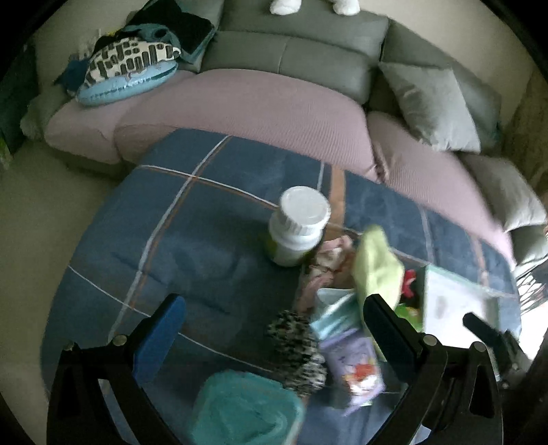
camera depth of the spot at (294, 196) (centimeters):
19.8
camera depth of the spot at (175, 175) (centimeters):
29.9
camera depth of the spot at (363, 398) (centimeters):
15.3
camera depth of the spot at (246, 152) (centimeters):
35.7
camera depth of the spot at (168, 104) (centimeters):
46.1
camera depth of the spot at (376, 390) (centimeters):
16.2
